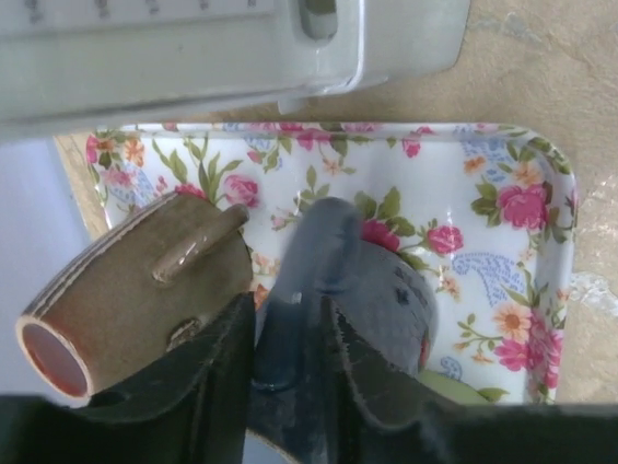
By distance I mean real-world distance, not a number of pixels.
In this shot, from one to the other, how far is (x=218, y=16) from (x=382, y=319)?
10.9 centimetres

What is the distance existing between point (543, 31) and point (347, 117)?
2.70 inches

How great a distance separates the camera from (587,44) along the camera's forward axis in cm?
13.0

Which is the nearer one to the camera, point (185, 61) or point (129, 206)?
point (185, 61)

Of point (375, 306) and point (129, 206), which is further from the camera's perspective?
point (129, 206)

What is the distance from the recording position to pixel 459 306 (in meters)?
0.186

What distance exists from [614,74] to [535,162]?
32 millimetres

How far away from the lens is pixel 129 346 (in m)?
0.178

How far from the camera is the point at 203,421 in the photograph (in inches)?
2.99

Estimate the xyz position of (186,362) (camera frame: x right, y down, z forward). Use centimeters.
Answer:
(-2.4, 2.5, 9.1)

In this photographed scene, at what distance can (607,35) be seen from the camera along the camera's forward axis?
12.7 cm

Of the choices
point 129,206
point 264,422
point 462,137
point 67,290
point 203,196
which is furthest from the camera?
point 129,206

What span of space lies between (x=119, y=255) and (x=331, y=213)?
3.46 inches

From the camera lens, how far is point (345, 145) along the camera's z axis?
177mm

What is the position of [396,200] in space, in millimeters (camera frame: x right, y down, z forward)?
(33, -12, 177)

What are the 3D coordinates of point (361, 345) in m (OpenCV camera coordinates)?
(0.011, 0.025, 0.102)

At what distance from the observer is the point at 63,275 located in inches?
7.25

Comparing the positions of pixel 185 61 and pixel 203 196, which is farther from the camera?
pixel 203 196

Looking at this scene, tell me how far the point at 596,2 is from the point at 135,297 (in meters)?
0.178

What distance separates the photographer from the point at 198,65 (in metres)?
0.074

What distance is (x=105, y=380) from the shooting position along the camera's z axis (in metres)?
0.174

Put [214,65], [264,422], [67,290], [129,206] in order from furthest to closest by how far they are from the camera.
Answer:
[129,206] → [67,290] → [264,422] → [214,65]

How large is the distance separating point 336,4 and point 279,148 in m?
0.100
